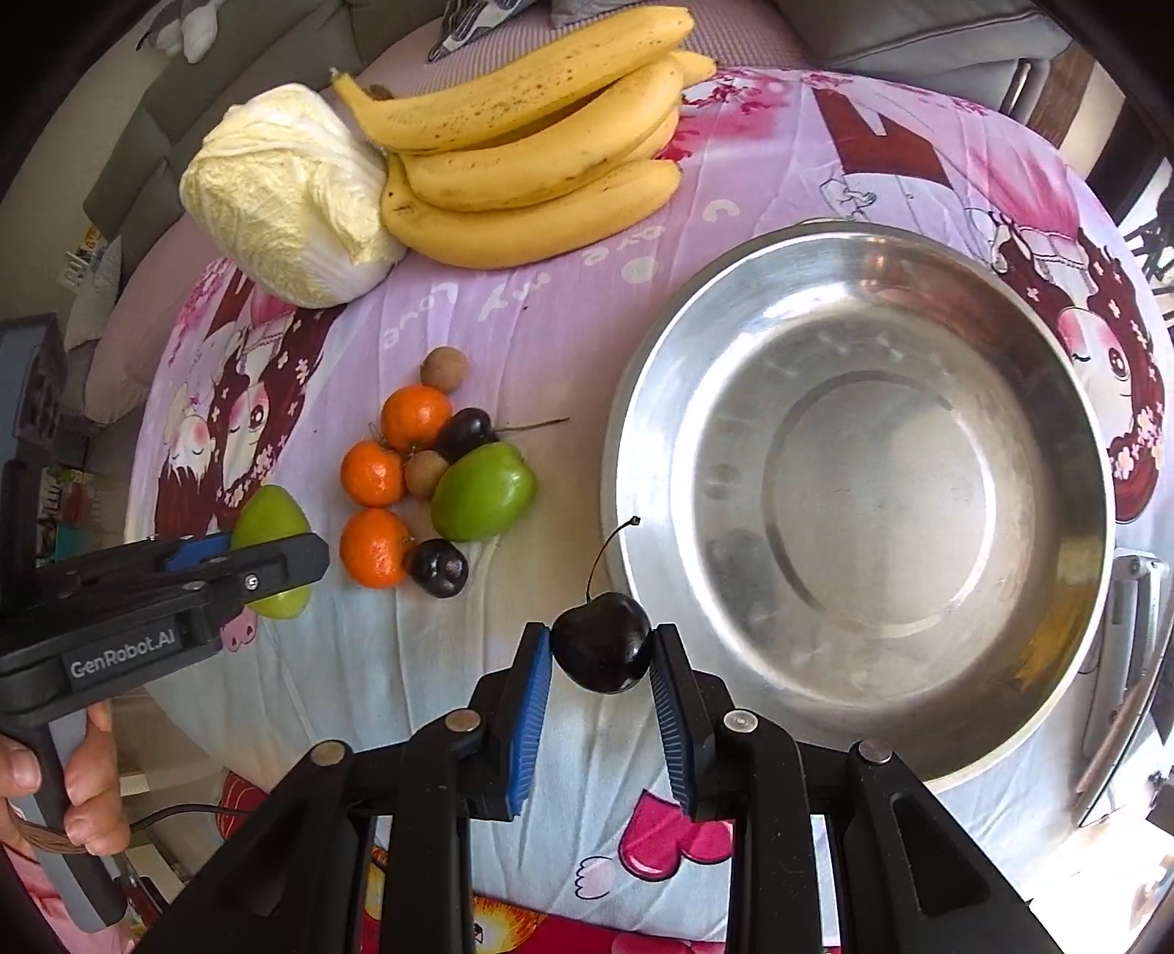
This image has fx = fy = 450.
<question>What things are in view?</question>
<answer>There are bananas, a cabbage, small orange citrus fruits, dark cherries, green fruits, small brown round fruits, a metal basin, grippers and a patterned tablecloth.</answer>
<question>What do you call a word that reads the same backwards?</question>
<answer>A word that reads the same backwards is called a palindrome.</answer>
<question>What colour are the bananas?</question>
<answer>The bananas are yellow with some brown specks.</answer>
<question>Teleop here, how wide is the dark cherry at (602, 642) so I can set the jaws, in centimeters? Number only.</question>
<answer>2.7</answer>
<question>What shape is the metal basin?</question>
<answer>The metal basin is round.</answer>
